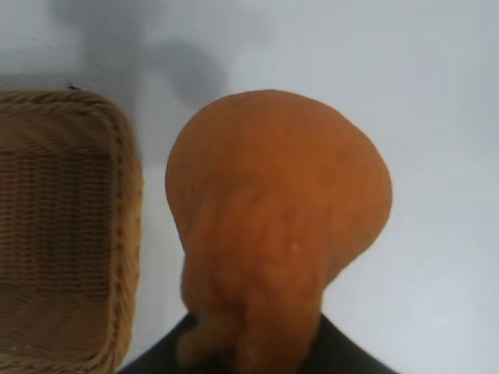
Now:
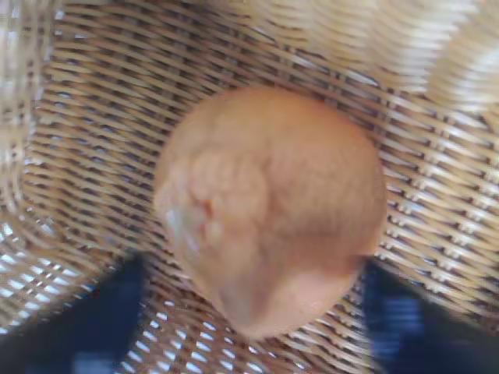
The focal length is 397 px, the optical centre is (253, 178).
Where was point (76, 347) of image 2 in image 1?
on the gripper
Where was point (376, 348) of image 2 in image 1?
on the gripper
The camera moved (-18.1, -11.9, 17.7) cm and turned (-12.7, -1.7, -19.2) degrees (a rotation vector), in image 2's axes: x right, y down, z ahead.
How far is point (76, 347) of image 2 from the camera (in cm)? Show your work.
In image 1: it moves with the camera, so can't triangulate
Depth ≈ 8.0 cm
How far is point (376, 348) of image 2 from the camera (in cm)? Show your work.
In image 1: it moves with the camera, so can't triangulate
Depth ≈ 11.2 cm
